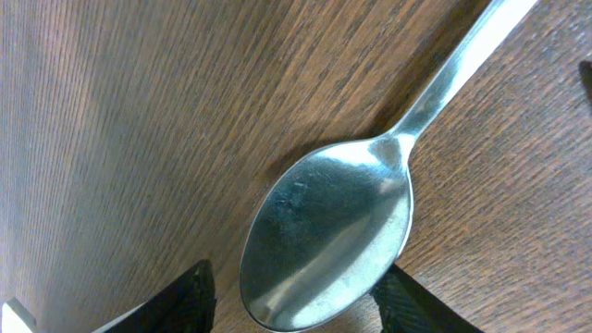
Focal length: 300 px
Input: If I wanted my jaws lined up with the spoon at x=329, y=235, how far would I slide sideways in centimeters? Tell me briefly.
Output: About 1.1 centimeters right.
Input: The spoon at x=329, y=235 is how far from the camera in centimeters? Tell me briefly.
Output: About 8.7 centimeters from the camera.
